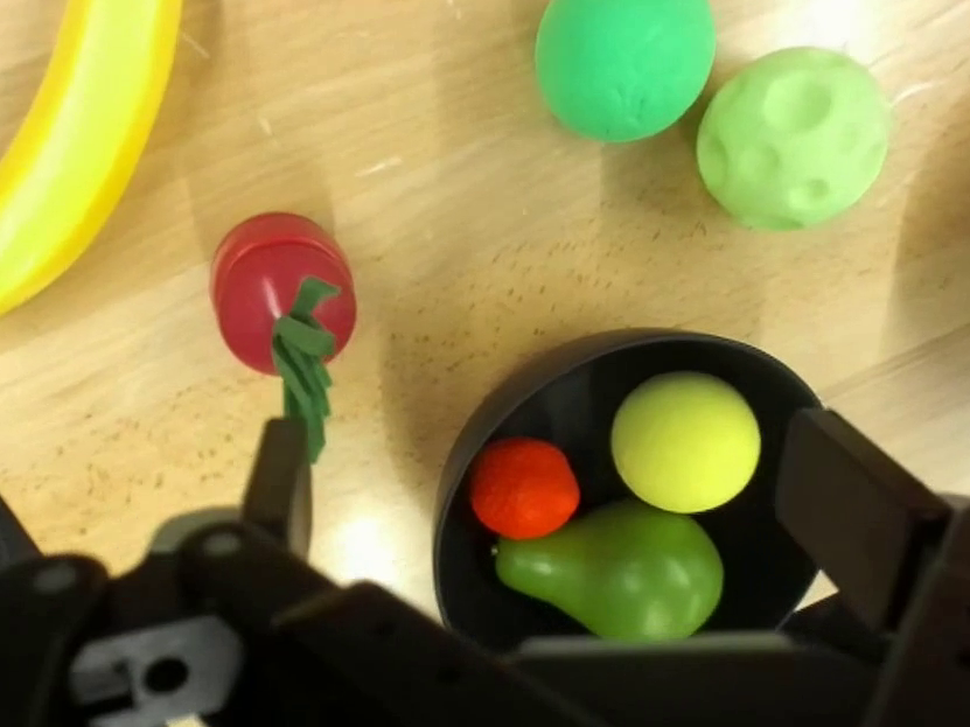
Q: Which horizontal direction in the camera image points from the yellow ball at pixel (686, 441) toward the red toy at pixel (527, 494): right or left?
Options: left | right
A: left
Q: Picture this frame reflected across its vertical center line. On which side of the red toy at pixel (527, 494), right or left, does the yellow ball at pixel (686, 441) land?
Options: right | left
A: left
